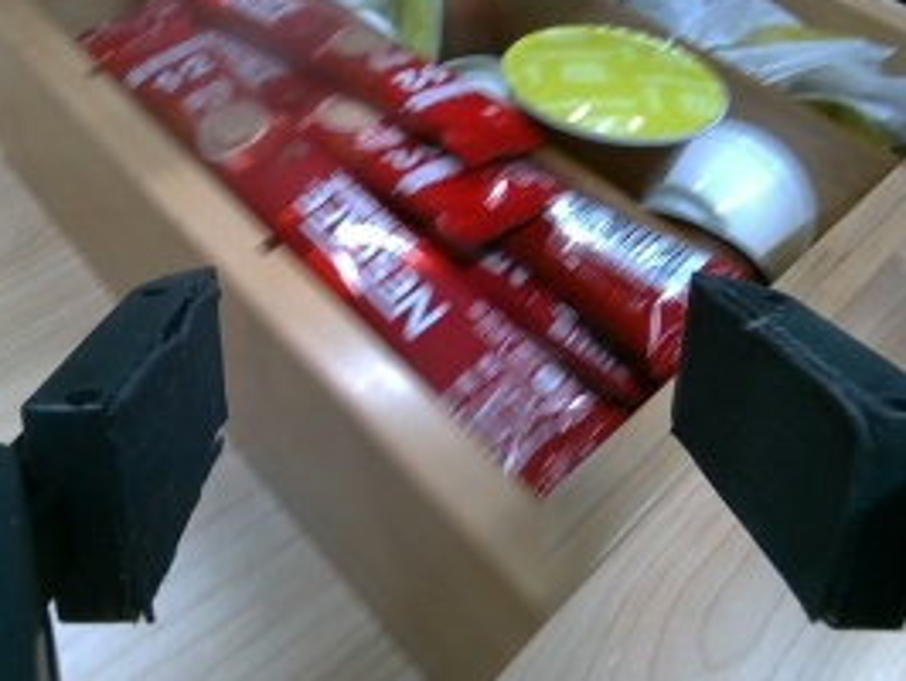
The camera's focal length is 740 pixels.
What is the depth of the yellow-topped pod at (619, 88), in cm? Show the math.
True size ≈ 5.3 cm
Opposite edges: (509, 88), (727, 88)
Size in the image = 727 − 509 = 218 px
Distance from the camera = focal length × true size / size in the image = 740 × 5.3 / 218 = 18.0 cm
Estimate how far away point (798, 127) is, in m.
0.194
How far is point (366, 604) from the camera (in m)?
0.170
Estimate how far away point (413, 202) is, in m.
0.148
